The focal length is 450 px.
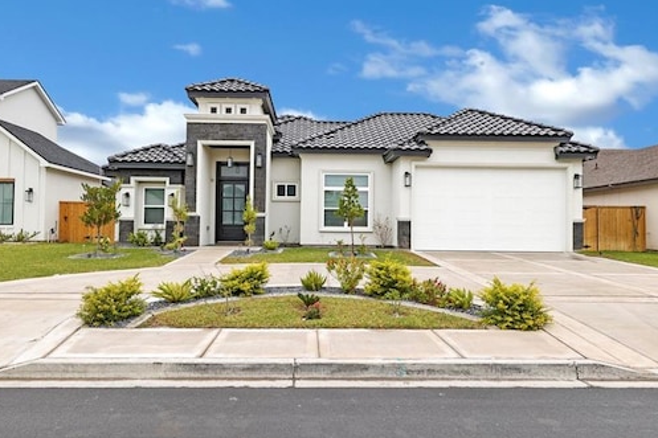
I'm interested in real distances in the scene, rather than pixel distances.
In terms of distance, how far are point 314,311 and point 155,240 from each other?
13.0m

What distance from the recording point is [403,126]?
20199mm

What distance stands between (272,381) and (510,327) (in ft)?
11.6

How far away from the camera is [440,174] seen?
53.9 feet

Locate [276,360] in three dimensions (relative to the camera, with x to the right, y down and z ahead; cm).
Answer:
(-57, 151, 485)

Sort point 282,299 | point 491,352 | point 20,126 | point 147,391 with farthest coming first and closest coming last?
1. point 20,126
2. point 282,299
3. point 491,352
4. point 147,391

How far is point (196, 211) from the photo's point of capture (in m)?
16.6

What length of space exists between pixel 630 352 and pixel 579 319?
1424 mm

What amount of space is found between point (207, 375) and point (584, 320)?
5.47 meters

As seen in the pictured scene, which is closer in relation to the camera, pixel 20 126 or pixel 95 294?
pixel 95 294

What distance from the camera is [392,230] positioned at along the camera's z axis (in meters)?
17.0

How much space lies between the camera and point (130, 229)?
1905 centimetres

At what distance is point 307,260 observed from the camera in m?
13.3

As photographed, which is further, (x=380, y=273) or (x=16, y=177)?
(x=16, y=177)

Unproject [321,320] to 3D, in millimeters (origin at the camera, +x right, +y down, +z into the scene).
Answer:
(-116, 1436, 6408)

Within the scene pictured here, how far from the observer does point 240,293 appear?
789cm

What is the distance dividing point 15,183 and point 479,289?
1987cm

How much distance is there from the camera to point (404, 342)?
5.61 m

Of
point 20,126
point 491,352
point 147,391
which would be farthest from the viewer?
point 20,126

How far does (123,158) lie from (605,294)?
1760cm

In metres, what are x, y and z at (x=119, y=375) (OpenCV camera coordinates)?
(-2.20, 1.64, 4.74)

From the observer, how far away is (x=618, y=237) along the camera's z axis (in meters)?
19.8

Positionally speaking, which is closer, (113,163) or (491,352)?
(491,352)
